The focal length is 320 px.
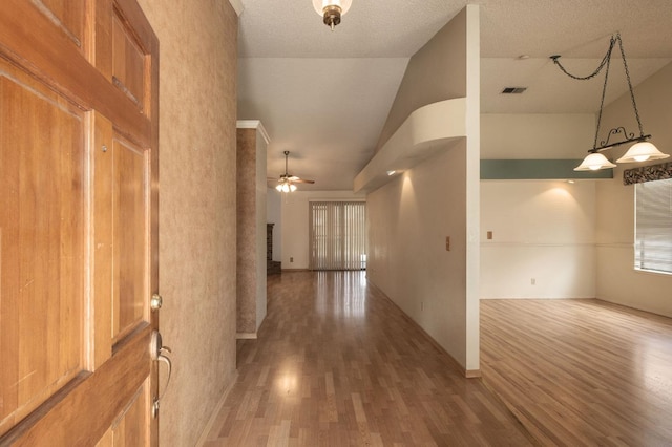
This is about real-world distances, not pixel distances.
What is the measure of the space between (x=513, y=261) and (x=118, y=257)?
21.9 feet

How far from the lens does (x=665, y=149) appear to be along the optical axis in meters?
4.88

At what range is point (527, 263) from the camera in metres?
6.16

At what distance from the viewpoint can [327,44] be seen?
4059 millimetres

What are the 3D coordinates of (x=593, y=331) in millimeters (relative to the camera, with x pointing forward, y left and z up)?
(4309, -3501, -1462)

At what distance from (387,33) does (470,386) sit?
390 centimetres

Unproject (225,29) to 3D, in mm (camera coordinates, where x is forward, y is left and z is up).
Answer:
(2754, 962, 1681)

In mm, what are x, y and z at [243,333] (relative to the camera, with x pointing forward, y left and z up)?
(4016, 1176, -1389)

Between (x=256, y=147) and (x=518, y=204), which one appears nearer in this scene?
(x=256, y=147)

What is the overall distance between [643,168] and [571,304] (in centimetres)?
254

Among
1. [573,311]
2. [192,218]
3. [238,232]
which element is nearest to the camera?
[192,218]

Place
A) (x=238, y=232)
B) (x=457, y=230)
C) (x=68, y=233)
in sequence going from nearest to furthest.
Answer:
(x=68, y=233), (x=457, y=230), (x=238, y=232)

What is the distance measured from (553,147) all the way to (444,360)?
508 cm

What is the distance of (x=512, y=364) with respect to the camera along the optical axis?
3260mm

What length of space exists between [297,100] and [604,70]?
4.88 meters

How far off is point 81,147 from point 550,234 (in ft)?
23.7

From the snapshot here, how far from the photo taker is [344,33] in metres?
3.79

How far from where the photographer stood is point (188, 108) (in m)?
1.93

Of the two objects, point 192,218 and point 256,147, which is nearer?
point 192,218

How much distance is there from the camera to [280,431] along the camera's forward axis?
2.18m

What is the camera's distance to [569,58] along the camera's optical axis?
179 inches

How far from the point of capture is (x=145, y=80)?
3.75 ft

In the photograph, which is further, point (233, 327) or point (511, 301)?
point (511, 301)
